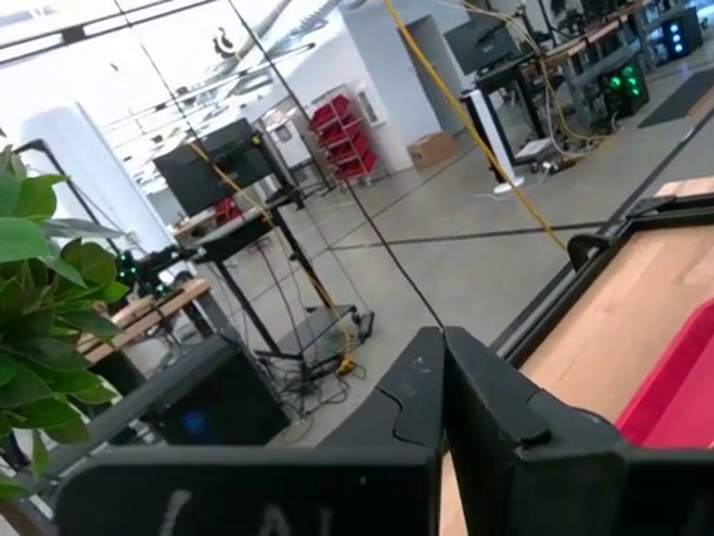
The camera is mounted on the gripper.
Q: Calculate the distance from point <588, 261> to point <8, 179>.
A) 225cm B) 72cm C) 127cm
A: B) 72cm
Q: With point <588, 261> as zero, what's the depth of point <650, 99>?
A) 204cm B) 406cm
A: B) 406cm
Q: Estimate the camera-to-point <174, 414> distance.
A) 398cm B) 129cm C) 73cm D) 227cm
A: D) 227cm
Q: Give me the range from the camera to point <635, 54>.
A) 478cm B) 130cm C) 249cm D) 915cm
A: A) 478cm
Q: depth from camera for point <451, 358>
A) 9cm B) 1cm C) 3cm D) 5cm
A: A) 9cm
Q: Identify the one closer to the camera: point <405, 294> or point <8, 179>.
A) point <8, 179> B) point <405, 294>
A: A) point <8, 179>
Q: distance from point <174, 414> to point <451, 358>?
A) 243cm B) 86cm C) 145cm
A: A) 243cm
